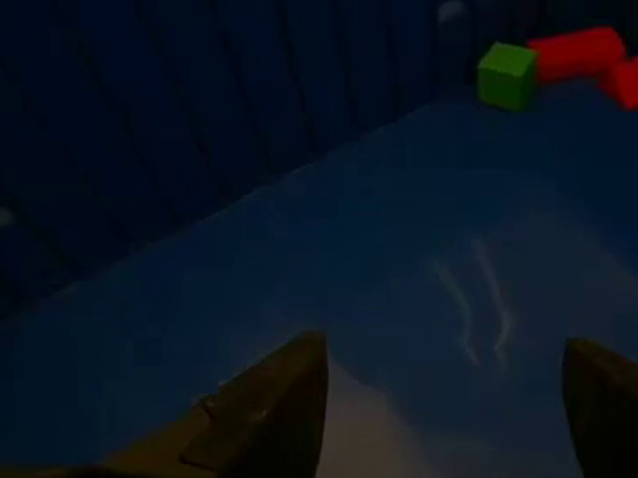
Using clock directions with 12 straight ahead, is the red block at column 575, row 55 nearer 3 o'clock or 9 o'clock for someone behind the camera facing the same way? 3 o'clock
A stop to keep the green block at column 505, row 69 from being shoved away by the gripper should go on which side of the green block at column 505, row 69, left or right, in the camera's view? right
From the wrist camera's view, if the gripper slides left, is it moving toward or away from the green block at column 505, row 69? away from
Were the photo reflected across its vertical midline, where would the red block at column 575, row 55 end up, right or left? left
